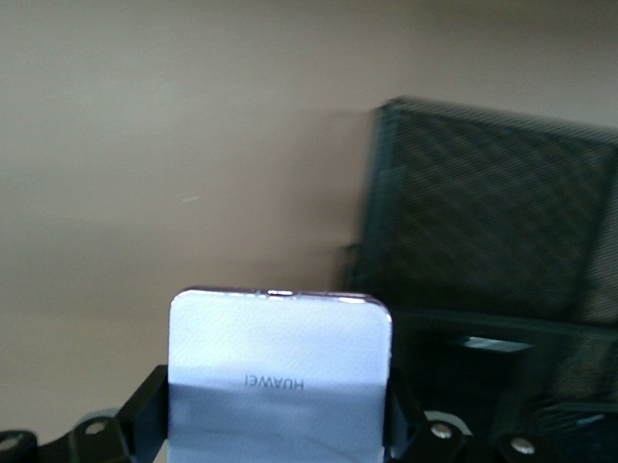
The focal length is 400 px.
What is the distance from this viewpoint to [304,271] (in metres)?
0.401

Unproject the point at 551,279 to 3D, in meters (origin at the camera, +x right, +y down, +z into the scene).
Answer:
(0.249, 0.049, 0.404)

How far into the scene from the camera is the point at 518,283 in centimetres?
40.4

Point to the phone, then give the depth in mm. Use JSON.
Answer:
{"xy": [281, 348], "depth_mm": 132}

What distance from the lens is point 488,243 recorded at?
1.300 ft

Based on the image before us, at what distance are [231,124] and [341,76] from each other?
0.111m

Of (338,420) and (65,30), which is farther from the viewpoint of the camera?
(65,30)

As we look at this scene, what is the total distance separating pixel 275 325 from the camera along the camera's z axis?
0.432ft

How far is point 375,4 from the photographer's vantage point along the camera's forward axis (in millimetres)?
352

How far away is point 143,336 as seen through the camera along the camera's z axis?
41.4 centimetres

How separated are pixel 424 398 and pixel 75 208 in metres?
0.410

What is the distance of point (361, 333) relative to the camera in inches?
5.13

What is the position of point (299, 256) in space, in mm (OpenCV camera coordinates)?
(-9, 25, 398)

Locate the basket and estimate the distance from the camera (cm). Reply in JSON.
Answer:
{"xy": [490, 213], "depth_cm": 39.0}

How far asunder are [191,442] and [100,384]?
1.174 feet

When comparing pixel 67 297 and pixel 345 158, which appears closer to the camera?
pixel 345 158

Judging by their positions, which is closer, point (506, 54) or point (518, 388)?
point (506, 54)

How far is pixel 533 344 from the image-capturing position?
16.33 inches

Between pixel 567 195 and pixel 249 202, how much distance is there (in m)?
0.312
